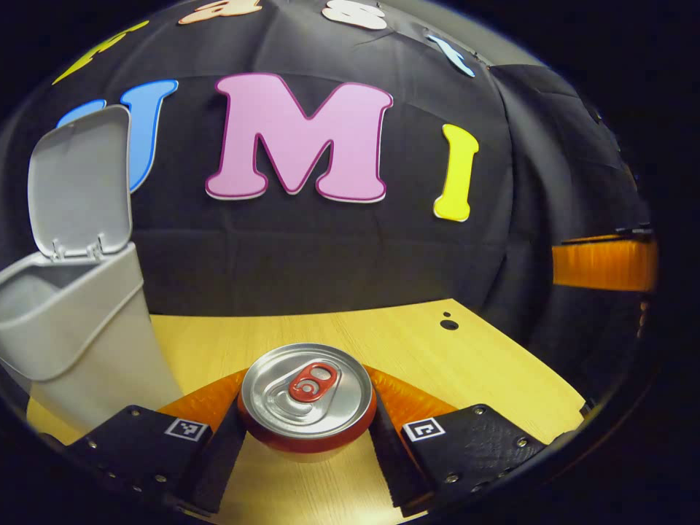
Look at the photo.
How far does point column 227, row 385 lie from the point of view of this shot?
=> 10.3cm.
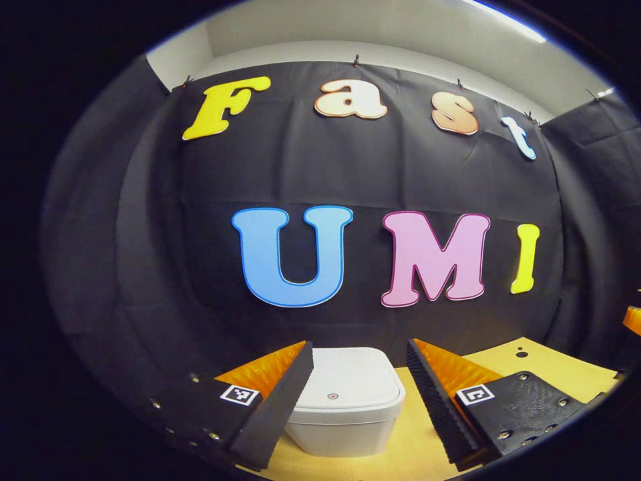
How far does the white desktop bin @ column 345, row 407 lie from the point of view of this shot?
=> 20.3cm.
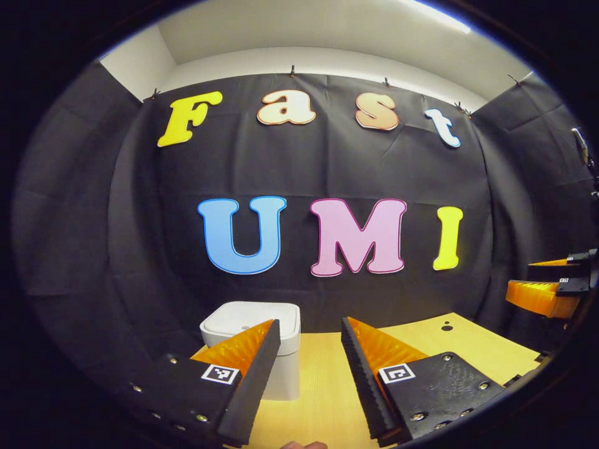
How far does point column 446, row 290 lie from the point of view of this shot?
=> 68.1cm.
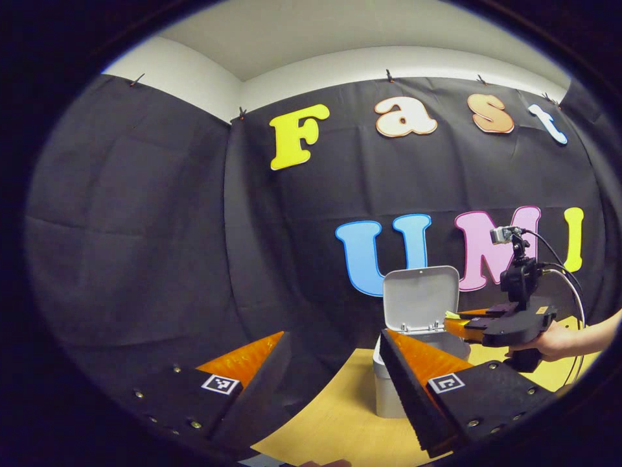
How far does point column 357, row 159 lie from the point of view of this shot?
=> 71.5cm.
